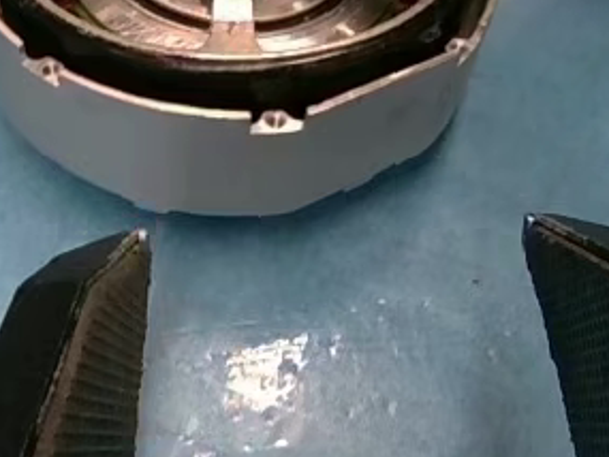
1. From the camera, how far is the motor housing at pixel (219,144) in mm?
112
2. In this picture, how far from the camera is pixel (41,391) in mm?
72
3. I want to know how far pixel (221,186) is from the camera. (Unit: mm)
119
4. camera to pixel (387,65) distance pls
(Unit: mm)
122
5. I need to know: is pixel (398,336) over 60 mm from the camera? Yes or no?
yes
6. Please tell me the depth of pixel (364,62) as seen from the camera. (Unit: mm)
119
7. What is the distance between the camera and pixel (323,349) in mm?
130
